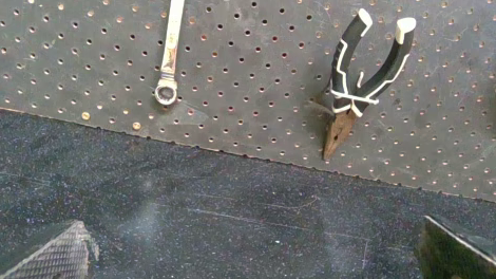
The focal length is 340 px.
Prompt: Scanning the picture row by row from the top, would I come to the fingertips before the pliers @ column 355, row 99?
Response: no

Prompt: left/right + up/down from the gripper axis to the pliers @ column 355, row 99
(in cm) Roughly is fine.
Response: 9 to the right, 5 down

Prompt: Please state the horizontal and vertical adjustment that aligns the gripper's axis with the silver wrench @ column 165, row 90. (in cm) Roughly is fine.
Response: 9 to the left, 6 down

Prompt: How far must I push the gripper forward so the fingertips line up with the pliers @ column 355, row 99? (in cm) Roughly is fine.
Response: 22

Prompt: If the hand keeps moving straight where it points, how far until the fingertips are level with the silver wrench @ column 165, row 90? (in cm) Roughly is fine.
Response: 24

